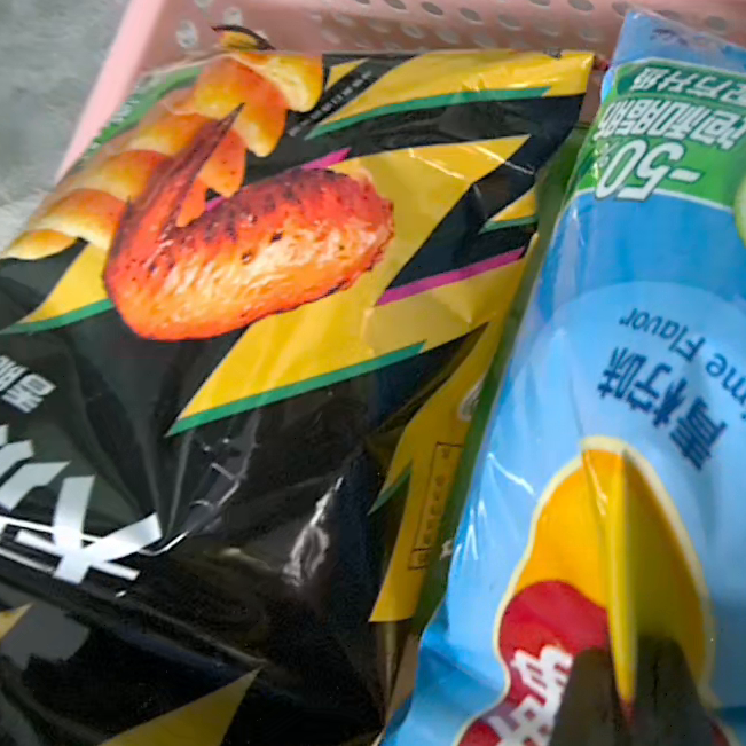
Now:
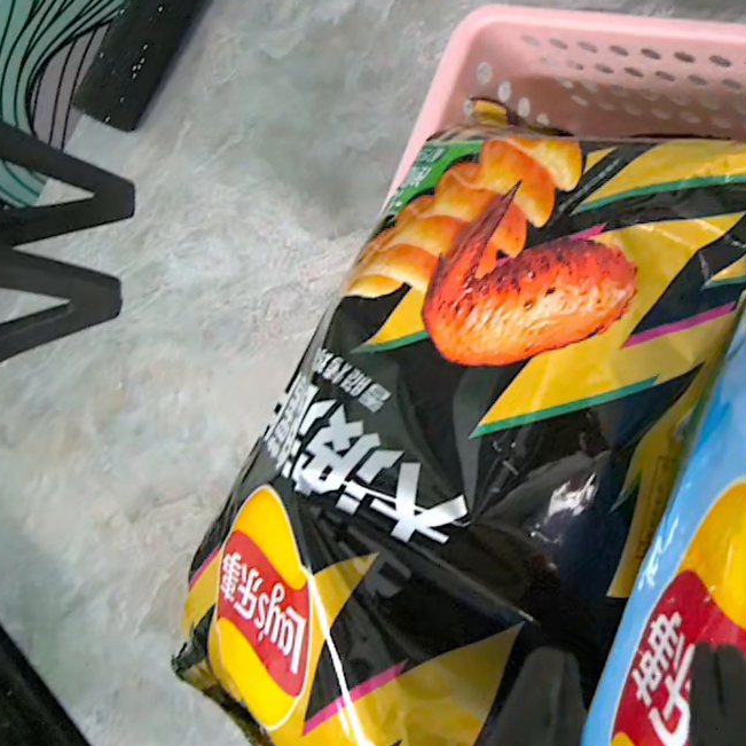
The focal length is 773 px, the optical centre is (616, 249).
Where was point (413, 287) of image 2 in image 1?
[90, 242]
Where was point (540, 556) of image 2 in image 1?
[277, 581]
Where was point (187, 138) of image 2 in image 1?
out of view
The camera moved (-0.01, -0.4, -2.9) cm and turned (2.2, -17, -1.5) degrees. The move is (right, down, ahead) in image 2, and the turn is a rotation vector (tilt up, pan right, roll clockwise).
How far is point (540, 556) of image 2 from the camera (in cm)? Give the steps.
Match in image 1: (277, 581)
Lens distortion: small, but non-square pixels can throw off triangulation
Depth ≈ 19.1 cm
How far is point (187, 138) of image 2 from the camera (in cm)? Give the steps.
Match in image 1: out of view, so can't triangulate
Depth ≈ 51.9 cm
